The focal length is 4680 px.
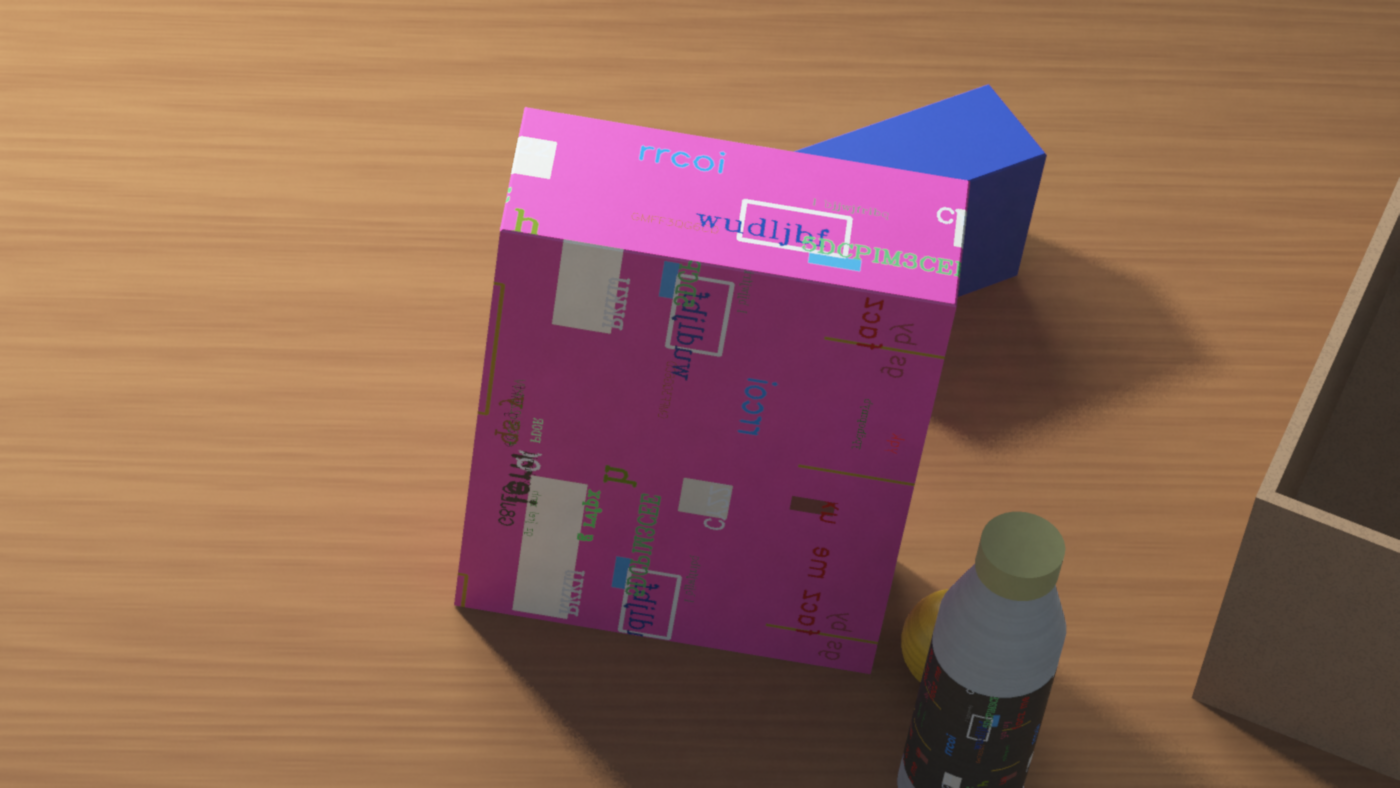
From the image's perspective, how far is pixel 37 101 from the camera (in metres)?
1.922

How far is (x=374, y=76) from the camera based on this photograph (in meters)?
1.954

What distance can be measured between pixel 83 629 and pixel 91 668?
19mm

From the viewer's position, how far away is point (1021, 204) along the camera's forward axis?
6.179ft

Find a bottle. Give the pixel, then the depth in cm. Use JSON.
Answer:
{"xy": [990, 662], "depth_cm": 165.4}

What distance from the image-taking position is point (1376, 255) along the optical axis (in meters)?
1.784

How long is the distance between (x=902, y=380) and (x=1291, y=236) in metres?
0.357

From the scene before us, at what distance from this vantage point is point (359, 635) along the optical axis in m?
1.759

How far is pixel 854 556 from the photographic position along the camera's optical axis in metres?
1.724

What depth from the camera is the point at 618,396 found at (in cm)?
167.4

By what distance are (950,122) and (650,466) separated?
0.248 metres

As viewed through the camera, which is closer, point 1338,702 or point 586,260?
point 586,260

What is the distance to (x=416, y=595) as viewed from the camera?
1775mm

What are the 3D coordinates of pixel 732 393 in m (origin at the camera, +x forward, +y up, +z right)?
(1.666, 0.000, 0.012)

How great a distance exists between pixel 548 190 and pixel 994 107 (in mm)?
305

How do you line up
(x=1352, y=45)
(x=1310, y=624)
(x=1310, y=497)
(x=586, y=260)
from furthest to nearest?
(x=1352, y=45), (x=1310, y=497), (x=1310, y=624), (x=586, y=260)

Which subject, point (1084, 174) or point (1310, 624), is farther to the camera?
point (1084, 174)

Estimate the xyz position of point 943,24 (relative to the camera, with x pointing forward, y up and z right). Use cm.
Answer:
(201.4, 15.9, 10.5)
